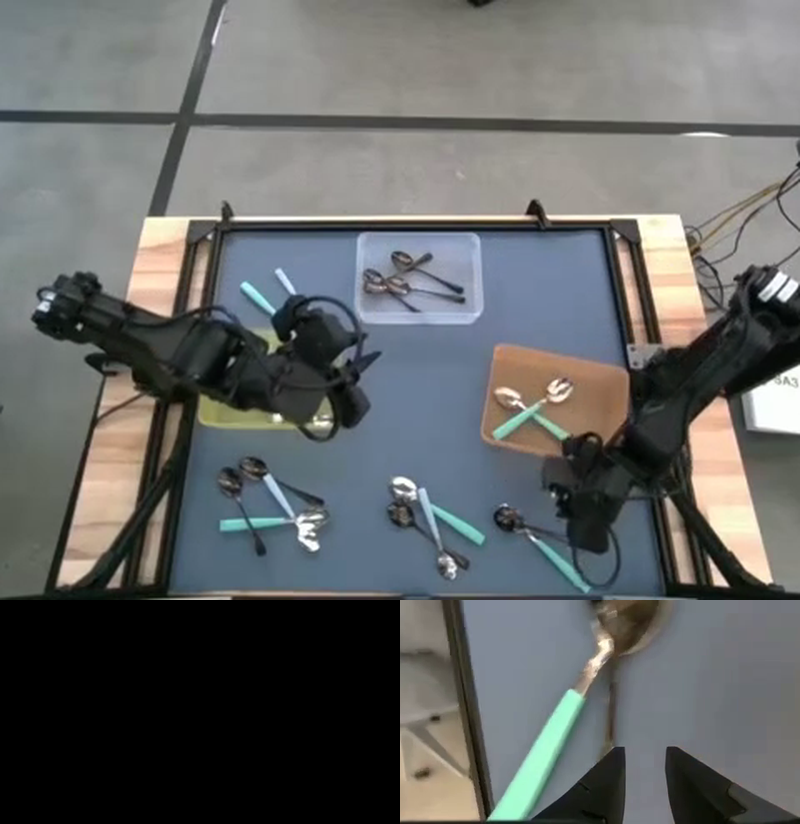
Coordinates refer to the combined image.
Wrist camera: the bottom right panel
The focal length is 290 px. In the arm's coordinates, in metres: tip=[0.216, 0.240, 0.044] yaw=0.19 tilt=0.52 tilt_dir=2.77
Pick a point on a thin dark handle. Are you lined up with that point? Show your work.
Thin dark handle: at (610, 720)
Where the gripper would land: (682, 745)
Error right in the image ≈ -0.040 m
Error up in the image ≈ 0.011 m
Image right, in the arm's axes = (cos(yaw), sin(yaw)) = (cos(0.19), sin(0.19)) = (0.982, 0.189)
Image up, in the arm's axes = (-sin(yaw), cos(yaw)) = (-0.189, 0.982)
Move = error right · image right + error up · image up = -0.040 · (0.982, 0.189) + 0.011 · (-0.189, 0.982) = (-0.041, 0.003) m
Target = tip + move = (0.216, 0.240) + (-0.041, 0.003) = (0.175, 0.243) m
Distance to move = √((-0.041)² + 0.003²) = 0.041 m
Lined up (within 0.02 m)? 0.041 ≥ 0.02, so no
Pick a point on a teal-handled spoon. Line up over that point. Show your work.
Teal-handled spoon: at (557, 733)
Where the gripper would land: (682, 745)
Error right in the image ≈ -0.069 m
Error up in the image ≈ 0.003 m
Image right, in the arm's axes = (cos(yaw), sin(yaw)) = (cos(0.19), sin(0.19)) = (0.982, 0.189)
Image up, in the arm's axes = (-sin(yaw), cos(yaw)) = (-0.189, 0.982)
Move = error right · image right + error up · image up = -0.069 · (0.982, 0.189) + 0.003 · (-0.189, 0.982) = (-0.068, -0.010) m
Target = tip + move = (0.216, 0.240) + (-0.068, -0.010) = (0.148, 0.230) m
Distance to move = √((-0.068)² + (-0.010)²) = 0.069 m
Lined up before the move (within 0.02 m)? 0.069 ≥ 0.02, so no
